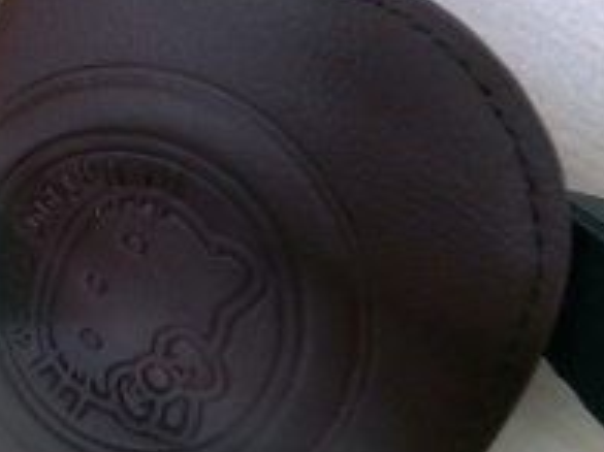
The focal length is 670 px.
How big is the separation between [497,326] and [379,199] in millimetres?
20

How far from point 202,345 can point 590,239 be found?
4.8cm

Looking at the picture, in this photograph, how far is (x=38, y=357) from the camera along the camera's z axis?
0.274 feet

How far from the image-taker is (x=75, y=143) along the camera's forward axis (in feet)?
0.281

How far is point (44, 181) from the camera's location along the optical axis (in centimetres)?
8.8

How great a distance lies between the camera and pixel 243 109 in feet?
0.264

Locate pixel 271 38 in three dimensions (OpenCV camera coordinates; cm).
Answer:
(-0.4, -2.2, 7.8)

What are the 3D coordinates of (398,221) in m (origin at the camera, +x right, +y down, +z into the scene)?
(0.011, -0.001, 0.082)

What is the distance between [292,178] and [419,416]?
0.112 feet

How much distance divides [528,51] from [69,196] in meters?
0.067

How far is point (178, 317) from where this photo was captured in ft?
0.297

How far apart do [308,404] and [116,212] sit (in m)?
0.036

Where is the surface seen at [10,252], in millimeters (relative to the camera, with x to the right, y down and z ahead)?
(-37, 3, 81)

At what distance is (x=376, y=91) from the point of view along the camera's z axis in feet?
0.255

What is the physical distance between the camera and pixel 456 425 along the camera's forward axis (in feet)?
0.293

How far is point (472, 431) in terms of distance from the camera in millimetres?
89

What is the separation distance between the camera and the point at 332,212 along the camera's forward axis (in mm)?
83
